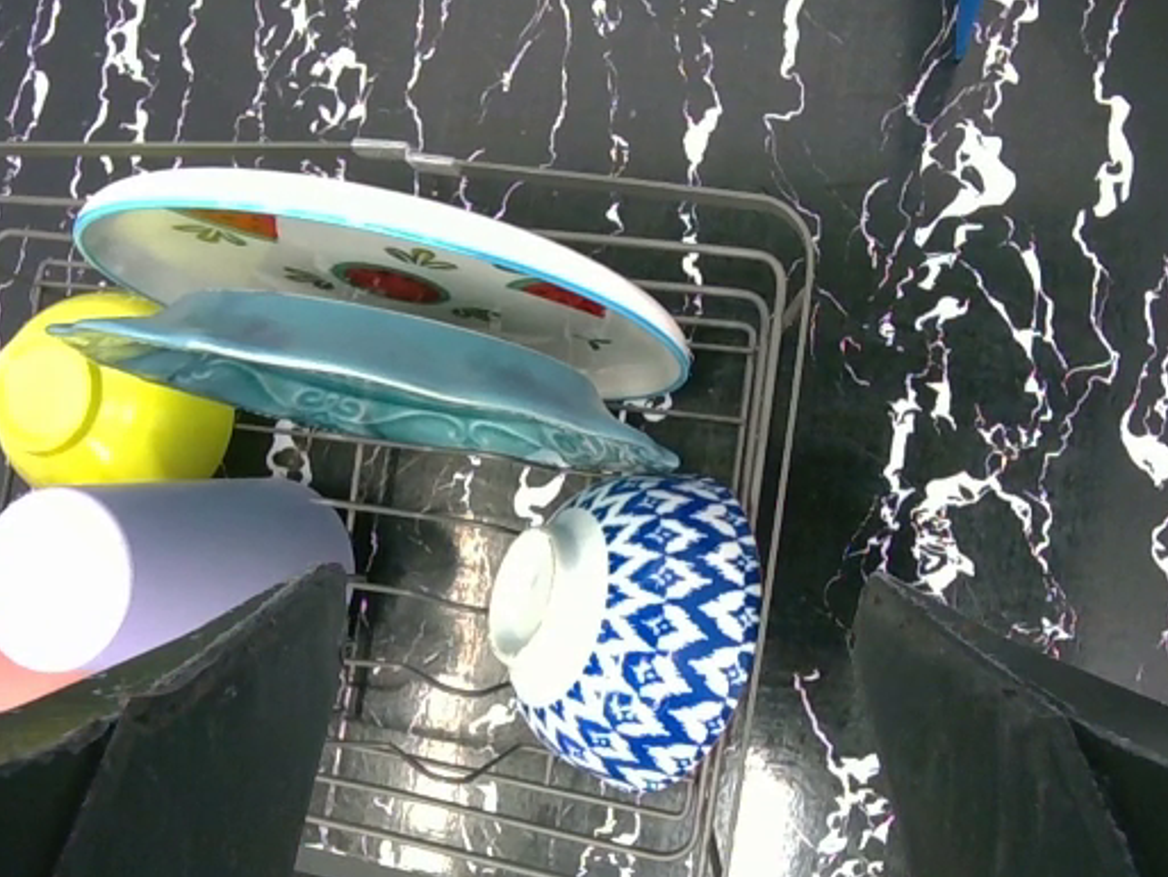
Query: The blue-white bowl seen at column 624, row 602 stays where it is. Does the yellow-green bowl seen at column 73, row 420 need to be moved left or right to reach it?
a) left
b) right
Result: b
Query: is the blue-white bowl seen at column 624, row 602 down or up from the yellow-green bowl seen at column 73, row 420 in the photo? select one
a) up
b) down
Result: b
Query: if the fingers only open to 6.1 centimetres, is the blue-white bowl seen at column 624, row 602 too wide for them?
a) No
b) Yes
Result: b
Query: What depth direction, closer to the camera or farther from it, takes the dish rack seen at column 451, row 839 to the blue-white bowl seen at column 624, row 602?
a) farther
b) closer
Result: b
